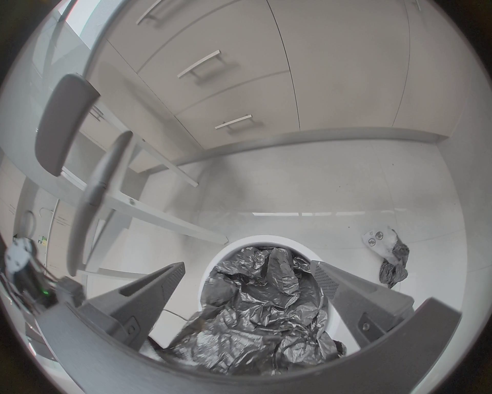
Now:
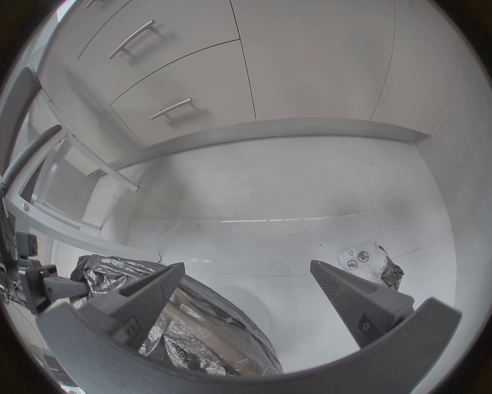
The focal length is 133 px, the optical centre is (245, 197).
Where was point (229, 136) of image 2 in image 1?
[275, 140]
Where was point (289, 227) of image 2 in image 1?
[326, 213]
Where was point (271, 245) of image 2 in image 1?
[313, 226]
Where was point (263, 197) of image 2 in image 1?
[306, 190]
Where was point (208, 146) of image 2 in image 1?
[257, 148]
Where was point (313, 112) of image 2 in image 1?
[345, 123]
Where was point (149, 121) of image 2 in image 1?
[211, 130]
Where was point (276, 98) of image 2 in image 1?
[316, 114]
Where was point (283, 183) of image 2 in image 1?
[321, 180]
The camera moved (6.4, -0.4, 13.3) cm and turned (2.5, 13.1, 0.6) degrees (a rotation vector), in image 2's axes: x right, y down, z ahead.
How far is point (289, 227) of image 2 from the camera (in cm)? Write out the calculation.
Same point in image 1: (326, 213)
Lens distortion: too large to triangulate
Estimated depth ≈ 31.7 cm
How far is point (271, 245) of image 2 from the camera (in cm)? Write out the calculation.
Same point in image 1: (313, 226)
Lens distortion: too large to triangulate
Estimated depth ≈ 30.6 cm
